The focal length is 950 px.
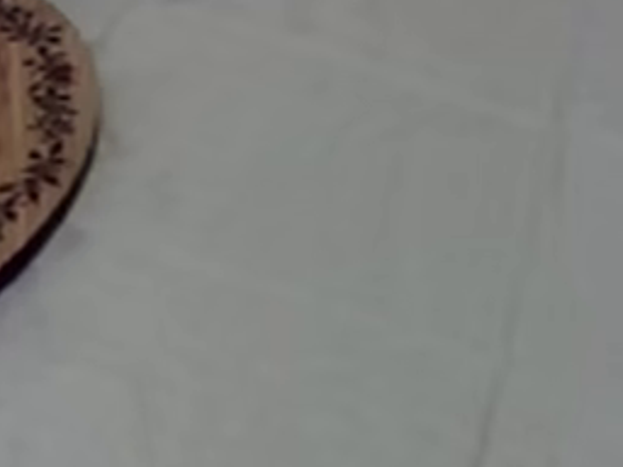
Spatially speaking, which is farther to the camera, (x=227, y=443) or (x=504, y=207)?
(x=504, y=207)

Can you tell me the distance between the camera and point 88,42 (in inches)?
18.74

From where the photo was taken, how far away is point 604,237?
0.41 metres

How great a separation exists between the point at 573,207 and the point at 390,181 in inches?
3.31

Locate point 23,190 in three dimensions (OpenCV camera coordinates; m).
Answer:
(-0.121, -0.019, 0.382)

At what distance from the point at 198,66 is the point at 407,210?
0.460 feet

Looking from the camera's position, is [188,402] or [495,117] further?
[495,117]

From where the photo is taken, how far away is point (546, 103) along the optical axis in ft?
1.58

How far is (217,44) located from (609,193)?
21.4 centimetres

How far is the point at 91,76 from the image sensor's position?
43.9cm

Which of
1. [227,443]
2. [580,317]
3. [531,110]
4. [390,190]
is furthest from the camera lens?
[531,110]

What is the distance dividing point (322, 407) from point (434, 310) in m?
0.07

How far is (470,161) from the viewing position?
17.25 inches

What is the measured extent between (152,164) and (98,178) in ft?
0.08

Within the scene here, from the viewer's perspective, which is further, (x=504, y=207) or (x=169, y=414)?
(x=504, y=207)

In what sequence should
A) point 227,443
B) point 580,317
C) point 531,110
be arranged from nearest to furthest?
1. point 227,443
2. point 580,317
3. point 531,110

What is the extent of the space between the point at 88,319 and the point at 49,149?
3.59 inches

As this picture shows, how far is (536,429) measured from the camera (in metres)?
0.32

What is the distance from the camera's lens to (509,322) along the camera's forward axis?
36.4 cm

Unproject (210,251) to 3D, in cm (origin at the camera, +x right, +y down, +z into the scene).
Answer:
(-4.1, 0.7, 38.0)

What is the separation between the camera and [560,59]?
1.697ft

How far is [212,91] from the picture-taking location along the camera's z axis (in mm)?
461

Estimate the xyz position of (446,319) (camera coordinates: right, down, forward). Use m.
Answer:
(0.052, 0.033, 0.362)
